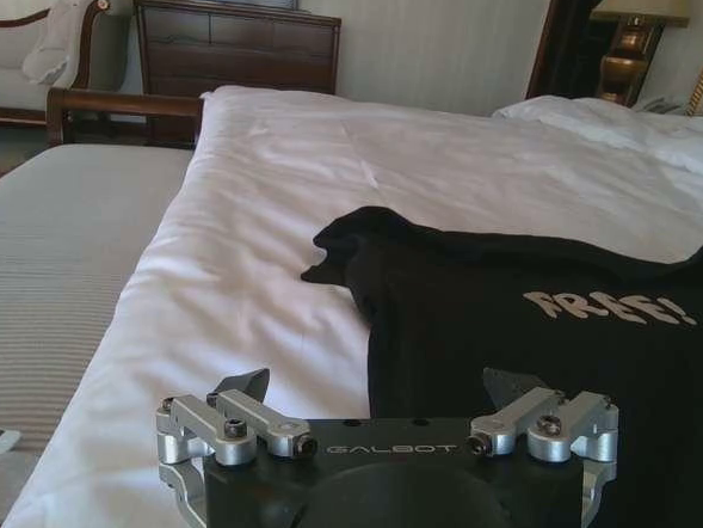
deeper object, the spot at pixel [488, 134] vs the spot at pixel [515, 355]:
The spot at pixel [488, 134]
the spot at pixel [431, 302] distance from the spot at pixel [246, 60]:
2.81 metres
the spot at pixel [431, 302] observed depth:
0.41 metres
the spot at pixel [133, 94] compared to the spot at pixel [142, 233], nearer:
The spot at pixel [142, 233]
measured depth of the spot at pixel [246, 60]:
2.82 metres
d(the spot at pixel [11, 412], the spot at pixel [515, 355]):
0.51 metres
